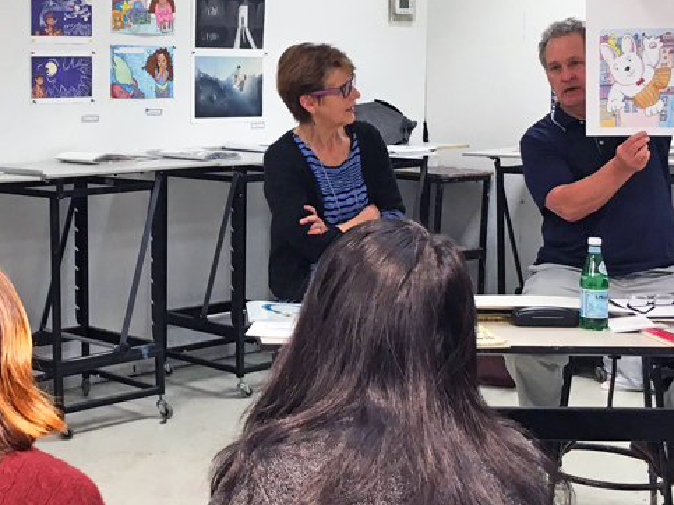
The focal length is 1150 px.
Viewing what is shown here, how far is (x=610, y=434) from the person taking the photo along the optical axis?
8.39ft

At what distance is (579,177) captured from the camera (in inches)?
128

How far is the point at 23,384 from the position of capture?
144 centimetres

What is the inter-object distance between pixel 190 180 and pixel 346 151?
1605mm

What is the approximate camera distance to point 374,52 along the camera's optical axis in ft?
18.8

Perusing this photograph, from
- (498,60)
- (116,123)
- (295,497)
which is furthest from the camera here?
(498,60)

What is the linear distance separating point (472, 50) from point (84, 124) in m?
2.09

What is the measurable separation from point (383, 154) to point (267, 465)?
255 cm

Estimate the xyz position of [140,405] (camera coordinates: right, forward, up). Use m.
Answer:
(-0.77, 4.52, -0.60)

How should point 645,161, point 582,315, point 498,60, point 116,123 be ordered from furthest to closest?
1. point 498,60
2. point 116,123
3. point 645,161
4. point 582,315

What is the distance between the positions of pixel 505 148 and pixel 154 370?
195 cm

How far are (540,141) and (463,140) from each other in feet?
8.80

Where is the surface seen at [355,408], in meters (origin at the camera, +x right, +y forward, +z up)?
(0.02, 1.27, -0.17)

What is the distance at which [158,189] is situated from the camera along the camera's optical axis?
14.1 feet

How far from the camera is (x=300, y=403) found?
52.1 inches

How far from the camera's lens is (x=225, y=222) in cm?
478

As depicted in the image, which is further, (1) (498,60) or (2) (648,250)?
(1) (498,60)

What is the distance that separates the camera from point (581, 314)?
2.49m

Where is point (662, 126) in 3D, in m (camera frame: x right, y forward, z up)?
(0.82, 2.89, 0.32)

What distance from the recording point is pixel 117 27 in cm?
476

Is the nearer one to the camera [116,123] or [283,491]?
[283,491]

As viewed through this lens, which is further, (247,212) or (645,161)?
(247,212)

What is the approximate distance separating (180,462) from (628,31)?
6.65 feet
